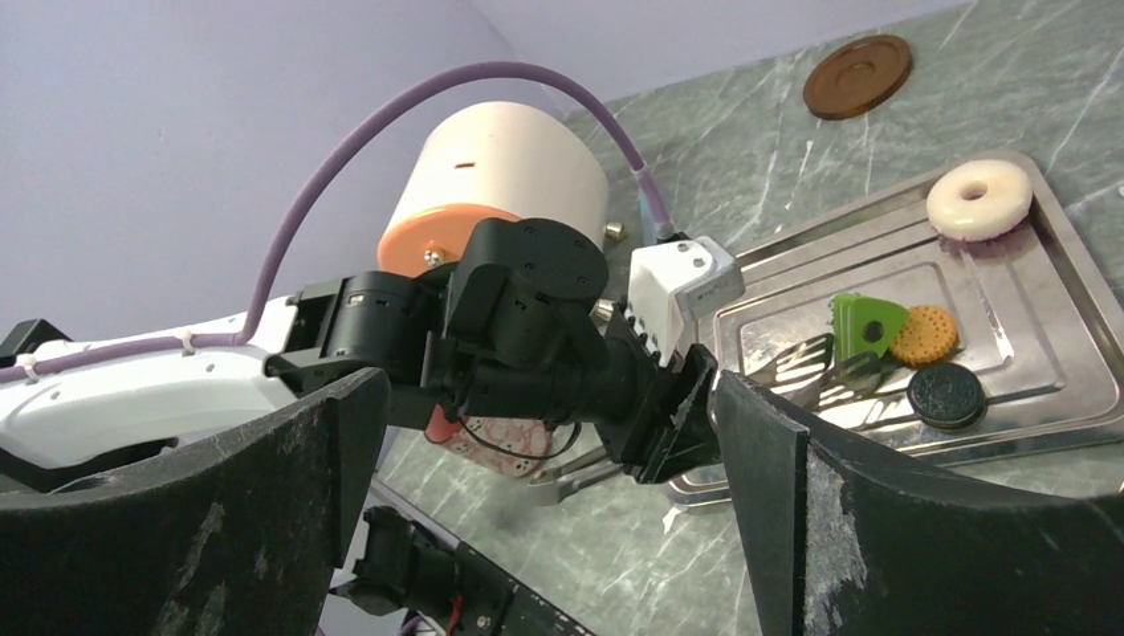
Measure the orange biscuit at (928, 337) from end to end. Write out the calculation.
Real span ≈ 5.1 cm
Edge pixels: (914, 368), (942, 308)
Apparent span = √((942 - 914)² + (368 - 308)²) = 66 px
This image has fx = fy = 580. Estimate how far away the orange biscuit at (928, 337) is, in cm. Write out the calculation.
Distance = focal length · real span / apparent span = 580 · 5.1 / 66 = 44.8 cm
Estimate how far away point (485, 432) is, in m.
0.591
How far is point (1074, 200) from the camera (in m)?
0.426
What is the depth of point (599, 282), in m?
0.287
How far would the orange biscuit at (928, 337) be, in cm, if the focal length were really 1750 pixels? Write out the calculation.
Distance = focal length · real span / apparent span = 1750 · 5.1 / 66 = 135.2 cm
